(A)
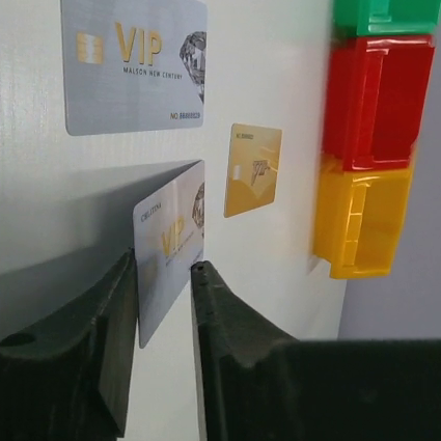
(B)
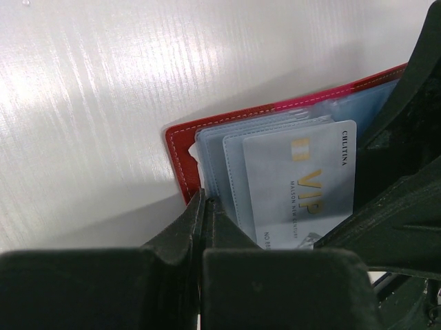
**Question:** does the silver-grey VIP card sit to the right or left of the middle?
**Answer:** right

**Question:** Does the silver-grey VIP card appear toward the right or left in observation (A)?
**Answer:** left

